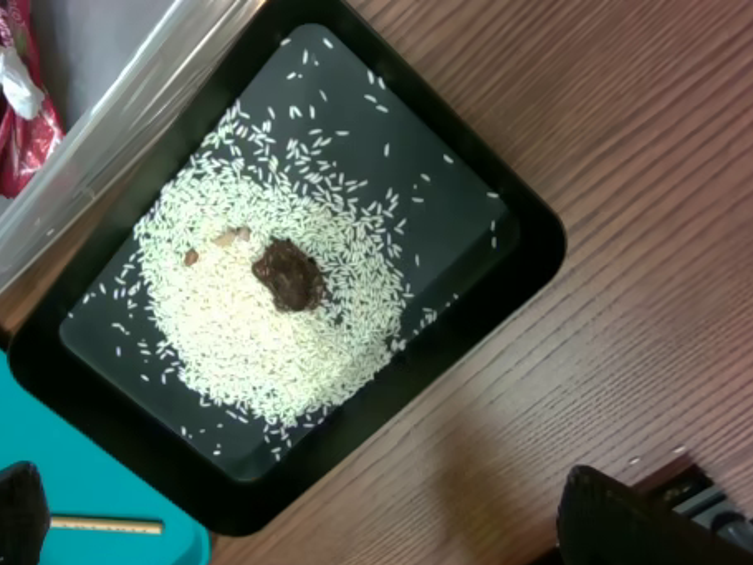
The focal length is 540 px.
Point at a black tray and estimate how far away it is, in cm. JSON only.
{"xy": [232, 489], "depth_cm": 36.5}
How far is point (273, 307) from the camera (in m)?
0.322
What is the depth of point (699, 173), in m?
0.280
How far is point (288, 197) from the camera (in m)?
0.301
